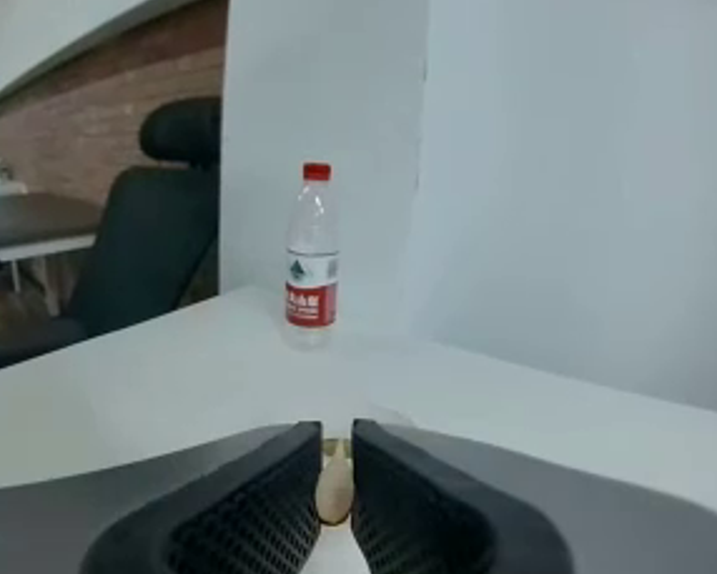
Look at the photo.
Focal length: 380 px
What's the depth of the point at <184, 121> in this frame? 31.8 inches.
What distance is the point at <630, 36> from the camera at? Depth: 16.0 inches.
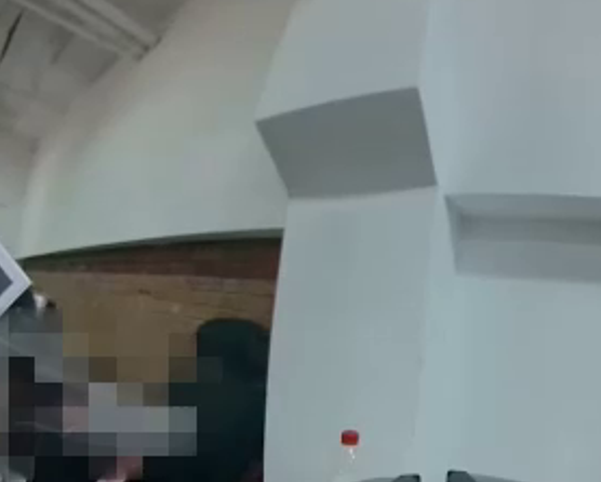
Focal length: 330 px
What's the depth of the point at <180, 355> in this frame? 52.3 inches.
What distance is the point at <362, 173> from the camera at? Depth: 27.4 inches.
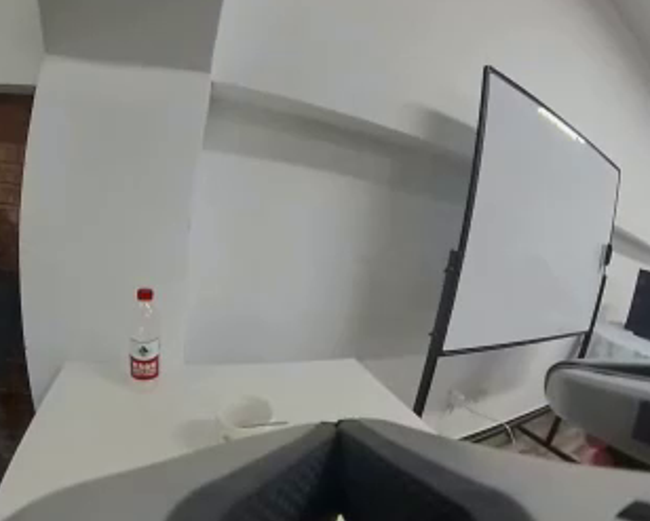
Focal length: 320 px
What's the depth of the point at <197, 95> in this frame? 24.9 inches.
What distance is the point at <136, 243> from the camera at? Depth: 24.7 inches.
